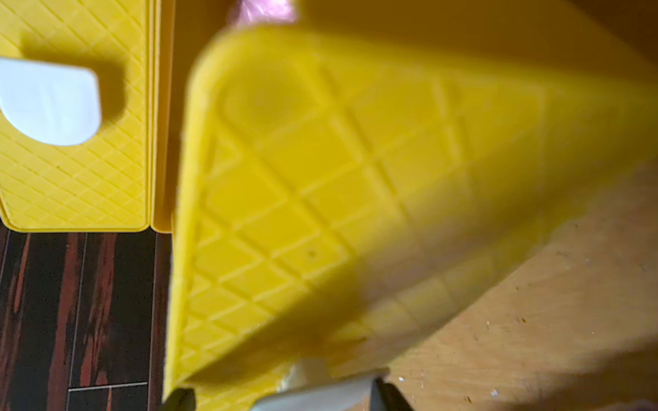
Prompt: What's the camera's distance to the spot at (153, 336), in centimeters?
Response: About 57.8cm.

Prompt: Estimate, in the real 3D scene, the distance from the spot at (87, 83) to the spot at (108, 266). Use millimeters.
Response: About 542mm.

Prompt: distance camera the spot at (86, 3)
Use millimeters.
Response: About 112mm.

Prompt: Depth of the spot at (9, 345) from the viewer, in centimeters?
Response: About 49.4cm.

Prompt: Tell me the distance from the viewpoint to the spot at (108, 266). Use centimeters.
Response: About 57.2cm.

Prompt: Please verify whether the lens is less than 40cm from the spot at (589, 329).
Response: Yes.

